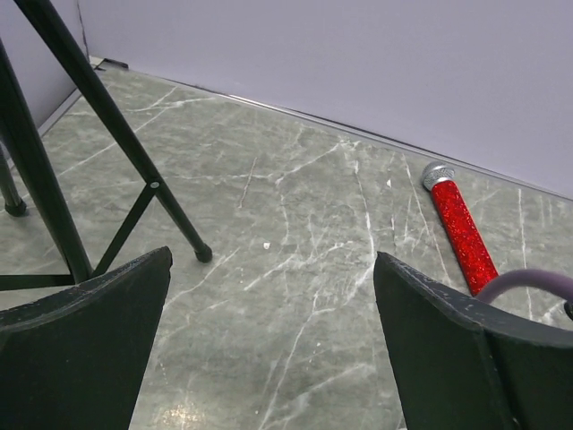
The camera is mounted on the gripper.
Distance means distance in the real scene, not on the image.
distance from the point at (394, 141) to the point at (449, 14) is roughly 0.23 meters
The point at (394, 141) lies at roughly 0.67 meters from the camera.
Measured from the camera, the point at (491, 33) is 0.51 meters away.
